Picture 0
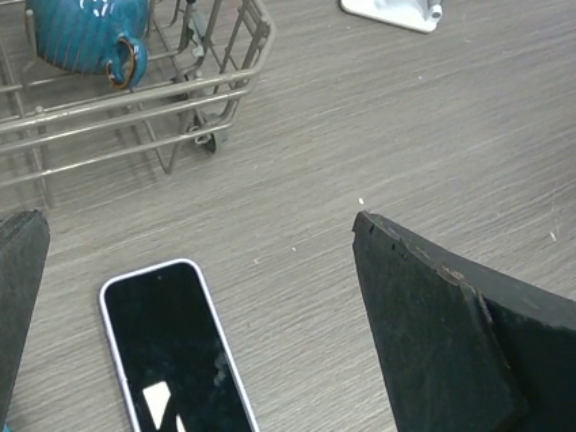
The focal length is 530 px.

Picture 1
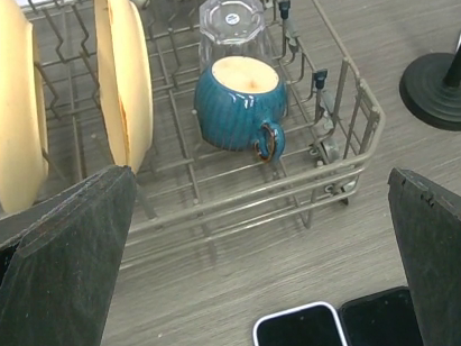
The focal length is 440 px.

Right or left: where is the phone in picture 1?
right
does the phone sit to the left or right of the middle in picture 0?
left
